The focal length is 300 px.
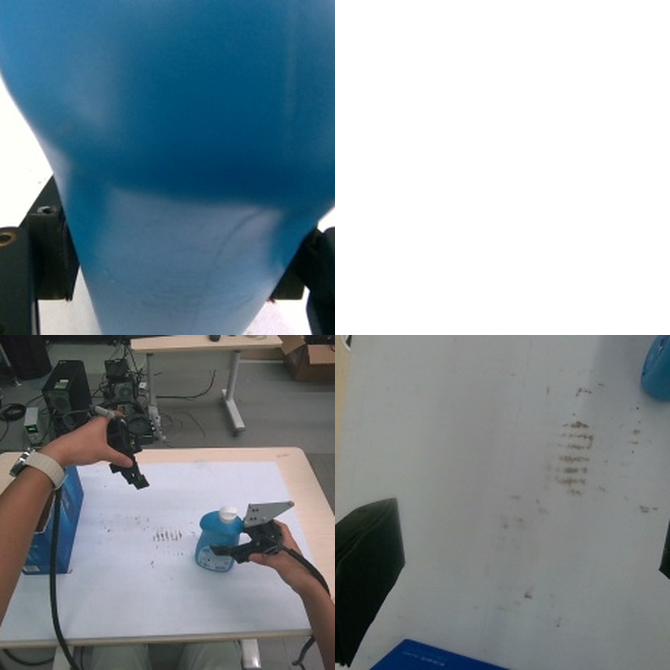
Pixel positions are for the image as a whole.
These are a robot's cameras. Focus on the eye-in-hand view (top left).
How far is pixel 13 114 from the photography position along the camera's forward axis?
25.2 cm

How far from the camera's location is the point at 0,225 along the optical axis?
0.603 ft

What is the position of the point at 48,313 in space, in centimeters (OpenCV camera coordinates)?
(-6.3, 7.8, 15.5)

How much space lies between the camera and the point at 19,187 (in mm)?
204

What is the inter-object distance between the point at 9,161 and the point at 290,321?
8.23 inches

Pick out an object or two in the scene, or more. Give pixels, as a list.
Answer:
- bottle (204, 140)

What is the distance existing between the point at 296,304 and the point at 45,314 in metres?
0.13

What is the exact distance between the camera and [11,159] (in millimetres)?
219

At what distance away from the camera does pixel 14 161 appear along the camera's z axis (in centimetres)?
21.9

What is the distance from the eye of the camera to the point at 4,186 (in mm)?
203

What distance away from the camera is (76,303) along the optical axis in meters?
0.16

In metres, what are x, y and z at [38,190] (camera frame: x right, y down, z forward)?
(-0.090, 0.016, 0.204)

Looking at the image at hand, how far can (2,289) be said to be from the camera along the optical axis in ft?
0.17
